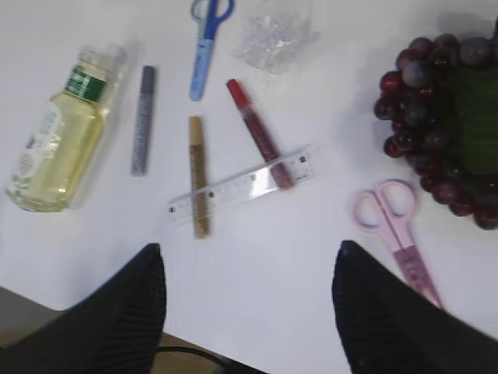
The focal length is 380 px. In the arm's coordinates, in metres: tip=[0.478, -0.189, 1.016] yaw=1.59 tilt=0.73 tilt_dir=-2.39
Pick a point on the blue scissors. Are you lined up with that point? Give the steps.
Blue scissors: at (205, 40)
Going straight down, the gripper lands at: (379, 224)
Gap right in the picture ≈ -0.178 m
Gap up in the picture ≈ 0.196 m
Picture right, in the arm's axes = (cos(yaw), sin(yaw)) = (cos(1.59), sin(1.59)) = (-0.019, 1.000)
Picture up, in the arm's axes = (-sin(yaw), cos(yaw)) = (-1.000, -0.019)
Move = gap right × picture right + gap up × picture up = -0.178 × (-0.019, 1.000) + 0.196 × (-1.000, -0.019) = (-0.193, -0.182) m
Target = tip + move = (0.478, -0.189) + (-0.193, -0.182) = (0.285, -0.371) m
Length of the move = √((-0.193)² + (-0.182)²) = 0.265 m
Lined up (within 0.02 m)? 0.265 ≥ 0.02, so no
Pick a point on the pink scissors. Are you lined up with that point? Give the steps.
Pink scissors: at (398, 229)
Going straight down, the gripper lands at: (379, 224)
Gap right in the picture ≈ 0.015 m
Gap up in the picture ≈ -0.003 m
Picture right, in the arm's axes = (cos(yaw), sin(yaw)) = (cos(1.59), sin(1.59)) = (-0.019, 1.000)
Picture up, in the arm's axes = (-sin(yaw), cos(yaw)) = (-1.000, -0.019)
Move = gap right × picture right + gap up × picture up = 0.015 × (-0.019, 1.000) + (-0.003) × (-1.000, -0.019) = (0.003, 0.015) m
Target = tip + move = (0.478, -0.189) + (0.003, 0.015) = (0.481, -0.174) m
Length of the move = √(0.003² + 0.015²) = 0.015 m
Lined up (within 0.02 m)? 0.015 < 0.02, so yes
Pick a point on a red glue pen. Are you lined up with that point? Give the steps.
Red glue pen: at (260, 135)
Going straight down, the gripper lands at: (379, 224)
Gap right in the picture ≈ -0.105 m
Gap up in the picture ≈ 0.083 m
Picture right, in the arm's axes = (cos(yaw), sin(yaw)) = (cos(1.59), sin(1.59)) = (-0.019, 1.000)
Picture up, in the arm's axes = (-sin(yaw), cos(yaw)) = (-1.000, -0.019)
Move = gap right × picture right + gap up × picture up = -0.105 × (-0.019, 1.000) + 0.083 × (-1.000, -0.019) = (-0.081, -0.107) m
Target = tip + move = (0.478, -0.189) + (-0.081, -0.107) = (0.397, -0.296) m
Length of the move = √((-0.081)² + (-0.107)²) = 0.134 m
Lined up (within 0.02 m)? 0.134 ≥ 0.02, so no
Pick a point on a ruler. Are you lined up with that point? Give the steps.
Ruler: at (243, 186)
Going straight down, the gripper lands at: (379, 224)
Gap right in the picture ≈ -0.125 m
Gap up in the picture ≈ 0.034 m
Picture right, in the arm's axes = (cos(yaw), sin(yaw)) = (cos(1.59), sin(1.59)) = (-0.019, 1.000)
Picture up, in the arm's axes = (-sin(yaw), cos(yaw)) = (-1.000, -0.019)
Move = gap right × picture right + gap up × picture up = -0.125 × (-0.019, 1.000) + 0.034 × (-1.000, -0.019) = (-0.032, -0.126) m
Target = tip + move = (0.478, -0.189) + (-0.032, -0.126) = (0.446, -0.315) m
Length of the move = √((-0.032)² + (-0.126)²) = 0.130 m
Lined up (within 0.02 m)? 0.130 ≥ 0.02, so no
